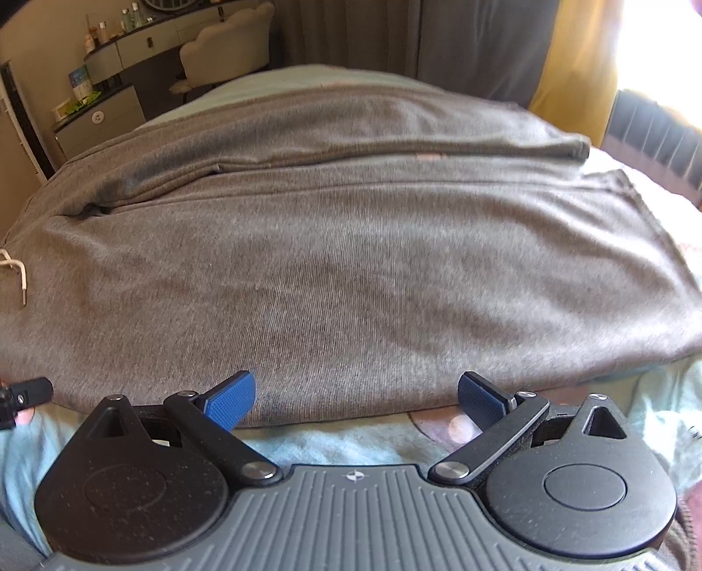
[INFO] depth at the spot at pixel (x=128, y=226) (mm): 235
[INFO] closer to camera (the spot at pixel (x=413, y=297) vs the spot at pixel (x=174, y=184)): spot at pixel (x=413, y=297)
[INFO] measured depth of the spot at pixel (x=454, y=433) (mm): 140
[INFO] the spot at pixel (x=308, y=121)-the spot at pixel (x=125, y=311) closer to camera: spot at pixel (x=125, y=311)
[INFO] the spot at pixel (x=283, y=327) depth value (mm): 170
